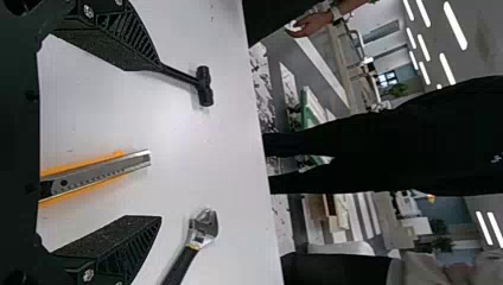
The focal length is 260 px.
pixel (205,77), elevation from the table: 1.7 cm.
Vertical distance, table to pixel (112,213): 0.0 cm.
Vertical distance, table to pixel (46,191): 1.9 cm.
